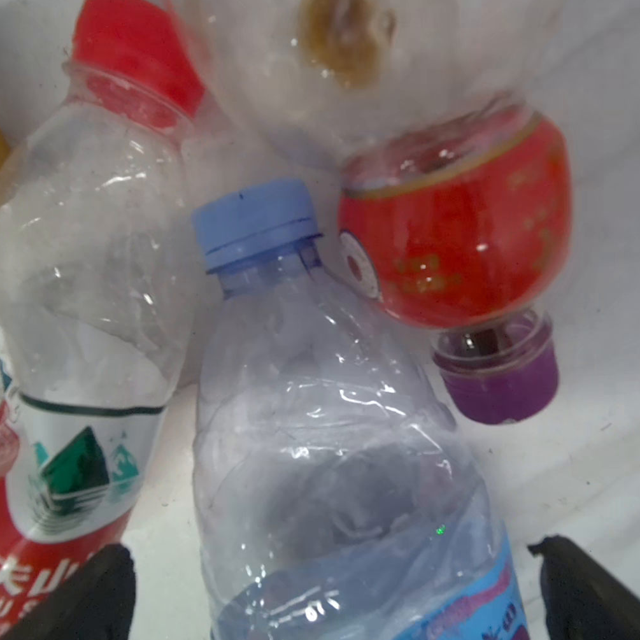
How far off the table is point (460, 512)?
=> 37 mm
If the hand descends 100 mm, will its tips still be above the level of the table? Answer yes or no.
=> no
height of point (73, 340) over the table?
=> 48 mm
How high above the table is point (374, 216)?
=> 42 mm
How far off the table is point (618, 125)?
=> 0 mm
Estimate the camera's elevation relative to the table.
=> 139 mm
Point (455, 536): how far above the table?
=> 38 mm
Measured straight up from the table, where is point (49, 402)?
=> 57 mm
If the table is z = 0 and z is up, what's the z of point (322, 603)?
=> 49 mm
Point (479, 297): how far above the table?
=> 46 mm
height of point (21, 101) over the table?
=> 0 mm
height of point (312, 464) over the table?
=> 41 mm
